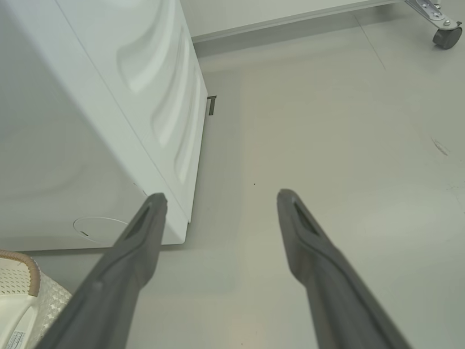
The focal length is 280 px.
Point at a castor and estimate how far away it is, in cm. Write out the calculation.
Position in the image: (446, 37)
Edge pixels: (433, 40), (459, 37)
Size in pixels = √((459 - 433)² + (40 - 37)²) = 26 px
Real size ≈ 5.8 cm
Distance from the camera = focal length × real size / size in pixels = 280 × 5.8 / 26 = 62.5 cm
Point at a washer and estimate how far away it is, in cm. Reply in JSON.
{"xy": [58, 147], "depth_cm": 28.9}
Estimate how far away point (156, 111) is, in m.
0.397
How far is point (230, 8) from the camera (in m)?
0.727
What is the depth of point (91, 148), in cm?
28.8
